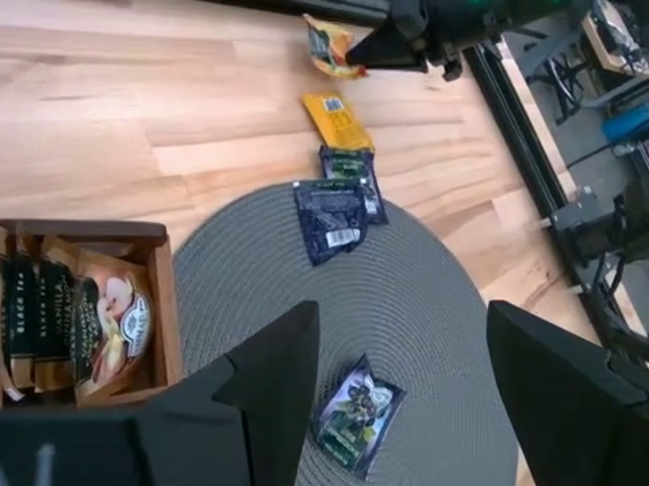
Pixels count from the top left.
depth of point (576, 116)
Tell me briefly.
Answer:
360.7 cm or so.
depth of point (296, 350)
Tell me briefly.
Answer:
8.3 cm or so.
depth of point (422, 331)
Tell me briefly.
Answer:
40.4 cm or so.
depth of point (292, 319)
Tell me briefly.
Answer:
9.5 cm or so.
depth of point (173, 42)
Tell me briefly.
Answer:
36.0 cm or so.
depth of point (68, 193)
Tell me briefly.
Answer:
27.7 cm or so.
